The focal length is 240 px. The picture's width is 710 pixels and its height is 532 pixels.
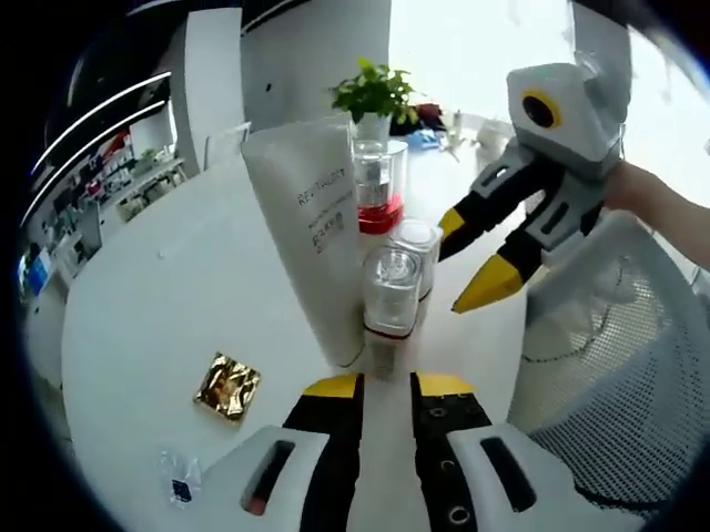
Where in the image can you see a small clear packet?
(178,482)

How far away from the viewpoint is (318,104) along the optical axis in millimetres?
2022

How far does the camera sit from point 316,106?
2047 millimetres

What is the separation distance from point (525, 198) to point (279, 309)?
0.260 metres

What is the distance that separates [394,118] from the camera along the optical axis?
84.9 cm

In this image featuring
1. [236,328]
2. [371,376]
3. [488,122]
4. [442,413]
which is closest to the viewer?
[442,413]

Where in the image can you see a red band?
[379, 217]

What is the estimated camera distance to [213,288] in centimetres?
26.1

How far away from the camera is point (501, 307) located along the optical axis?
24.1 centimetres

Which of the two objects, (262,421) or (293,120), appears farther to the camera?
(293,120)

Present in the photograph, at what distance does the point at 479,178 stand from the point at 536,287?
0.593ft

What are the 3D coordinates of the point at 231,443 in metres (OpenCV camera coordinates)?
(-0.125, 0.146, 0.130)

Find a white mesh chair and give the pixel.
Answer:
(621,377)

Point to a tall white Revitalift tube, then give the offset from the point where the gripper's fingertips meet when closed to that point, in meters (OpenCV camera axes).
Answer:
(311,222), offset (-0.023, -0.069, -0.039)

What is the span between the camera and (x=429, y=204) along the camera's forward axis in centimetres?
42.1

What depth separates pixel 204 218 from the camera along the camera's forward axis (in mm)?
409

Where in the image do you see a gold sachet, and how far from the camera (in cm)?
(227,386), 16.9 cm

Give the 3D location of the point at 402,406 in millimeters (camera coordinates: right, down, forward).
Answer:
(20, 109, 170)

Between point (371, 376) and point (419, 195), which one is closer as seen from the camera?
point (371, 376)

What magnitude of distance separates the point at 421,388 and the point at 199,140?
271.2 centimetres

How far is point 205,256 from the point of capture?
310 millimetres

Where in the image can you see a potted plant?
[377, 94]

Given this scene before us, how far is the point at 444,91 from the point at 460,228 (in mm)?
2220
